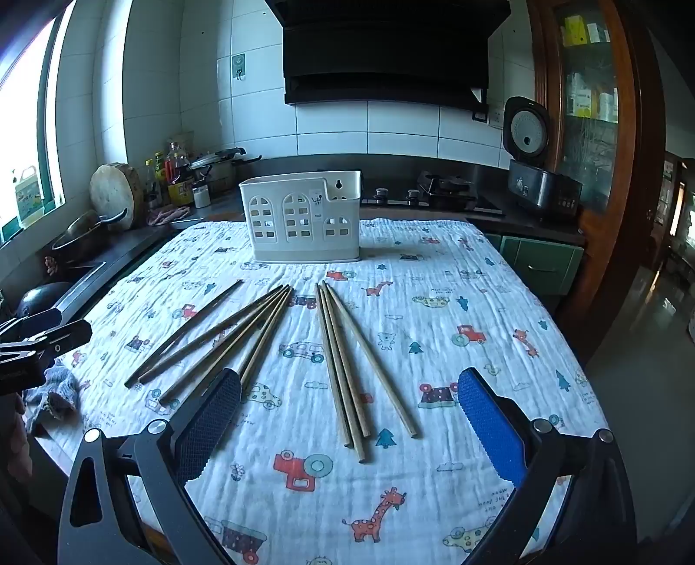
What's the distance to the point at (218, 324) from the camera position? 0.308 metres.
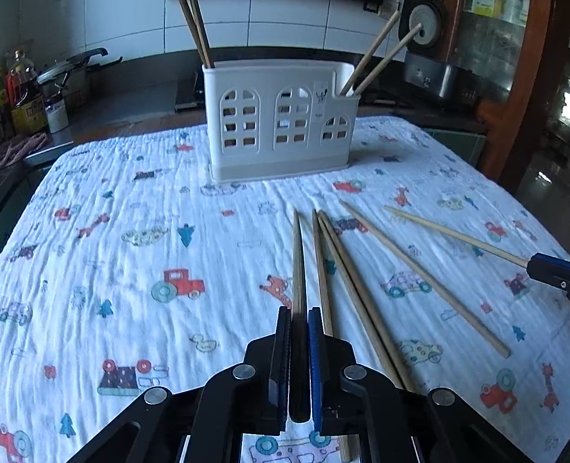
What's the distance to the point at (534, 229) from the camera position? 0.321 metres.
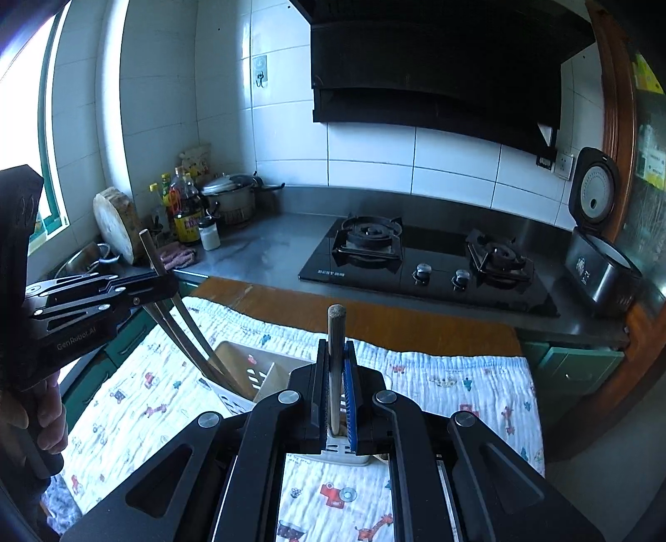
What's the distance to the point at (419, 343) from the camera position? 0.454 metres.
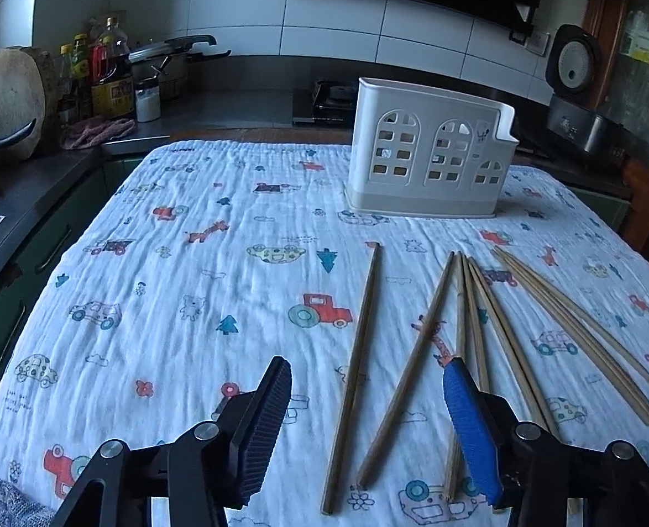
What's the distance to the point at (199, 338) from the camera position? 0.223 metres.
